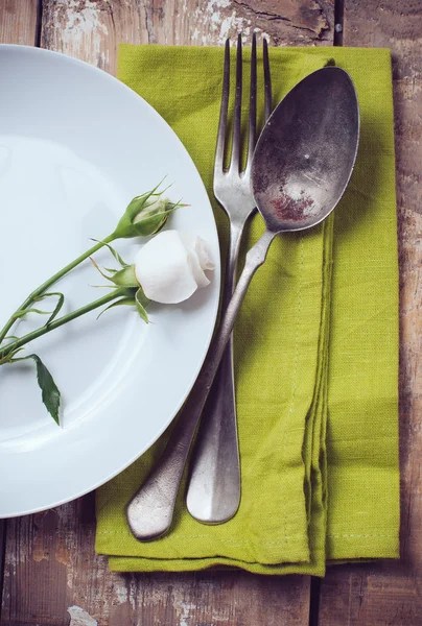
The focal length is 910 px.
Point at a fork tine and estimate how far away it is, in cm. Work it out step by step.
Location: (237, 112)
Endpoints: (235, 170), (239, 32)
Size in pixels = sqrt((239 - 235)**2 + (170 - 32)**2) = 138 px
Physical size ~ 5.8 cm
Distance = focal length * physical size / size in pixels = 910 * 5.8 / 138 = 38.2 cm
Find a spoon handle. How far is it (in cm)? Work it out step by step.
Location: (177, 450)
Endpoints: (139, 539), (266, 231)
Size in pixels = sqrt((266 - 139)**2 + (539 - 231)**2) = 333 px
Physical size ~ 13.8 cm
Distance = focal length * physical size / size in pixels = 910 * 13.8 / 333 = 37.7 cm
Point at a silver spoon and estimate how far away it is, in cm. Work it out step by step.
Location: (285, 205)
Endpoints: (143, 538), (340, 71)
Size in pixels = sqrt((340 - 143)**2 + (538 - 71)**2) = 507 px
Physical size ~ 20.9 cm
Distance = focal length * physical size / size in pixels = 910 * 20.9 / 507 = 37.5 cm
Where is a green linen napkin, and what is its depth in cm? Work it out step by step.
Location: (292, 345)
Endpoints: (292, 571), (297, 49)
Size in pixels = sqrt((297 - 292)**2 + (571 - 49)**2) = 522 px
Physical size ~ 21.8 cm
Distance = focal length * physical size / size in pixels = 910 * 21.8 / 522 = 38.0 cm
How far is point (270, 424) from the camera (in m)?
0.379
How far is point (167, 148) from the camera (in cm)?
36.7
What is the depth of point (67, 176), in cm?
38.2
